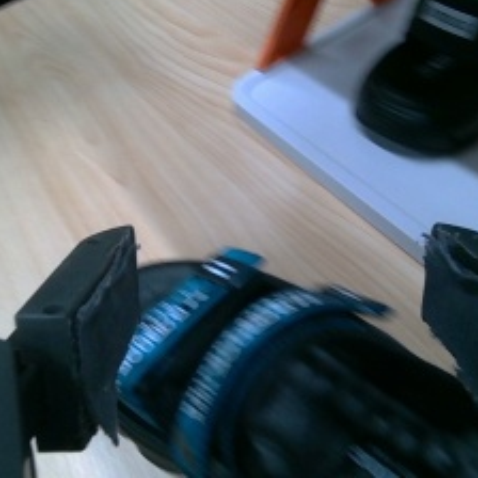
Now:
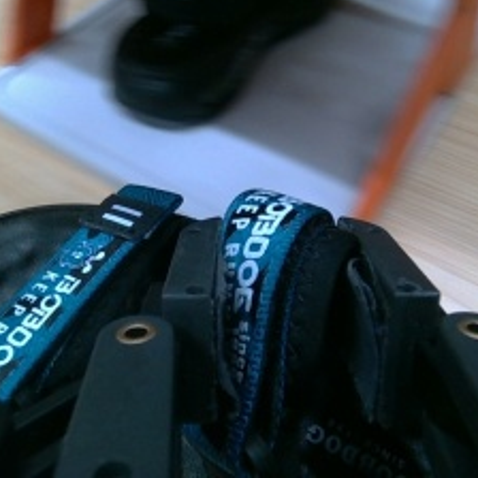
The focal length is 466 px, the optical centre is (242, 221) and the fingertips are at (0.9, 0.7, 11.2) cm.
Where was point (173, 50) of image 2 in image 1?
[426, 80]
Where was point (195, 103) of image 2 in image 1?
[442, 137]
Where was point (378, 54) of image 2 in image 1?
out of view
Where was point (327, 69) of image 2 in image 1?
out of view
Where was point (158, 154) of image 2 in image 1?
[396, 179]
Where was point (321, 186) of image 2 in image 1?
out of view
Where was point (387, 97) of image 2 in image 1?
out of view
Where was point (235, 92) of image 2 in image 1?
out of view
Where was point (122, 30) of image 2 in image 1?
[379, 54]
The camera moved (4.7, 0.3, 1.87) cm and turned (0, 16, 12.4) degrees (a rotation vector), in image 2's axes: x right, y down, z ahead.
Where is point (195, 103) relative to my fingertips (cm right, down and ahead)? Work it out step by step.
Same point in image 1: (442, 137)
Lens distortion: small
Without the rotation = (442, 137) rotated by (0, -16, -12.4) degrees = (282, 118)
Disparity in x = 282 - 195 = 87 px
Pixels from centre = 282 - 242 = 40 px
Depth = (focal length · move right - pixels from centre · move ahead) / disparity = (466 · 4.7 - 40 · 1.87) / 87 = (2190.2 - 74.8) / 87 = 2115.4 / 87 = 24.3 cm
Right of the camera = (x - centre x) · depth / focal length = (195 - 242) · 24.3 / 466 = -2.5 cm
Down from the camera = (y - centre y) · depth / focal length = (103 - 221) · 24.3 / 466 = -6.2 cm
From the fingertips = (right, down, depth) - fingertips = (-2.5, -6.2, 24.3) - (0.9, 0.7, 11.2) = (-3.4, -6.9, 13.1) cm
Between the fingers? no
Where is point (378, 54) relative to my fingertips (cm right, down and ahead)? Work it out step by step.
Same point in image 1: out of view, so can't triangulate
Depth ≈ 27.3 cm
Right of the camera = (x - centre x) · depth / focal length = (378 - 242) · 27.3 / 466 = 8.0 cm
Down from the camera = (y - centre y) · depth / focal length = (54 - 221) · 27.3 / 466 = -9.8 cm
From the fingertips = (right, down, depth) - fingertips = (8.0, -9.8, 27.3) - (0.9, 0.7, 11.2) = (7.1, -10.5, 16.1) cm
Between the fingers? no
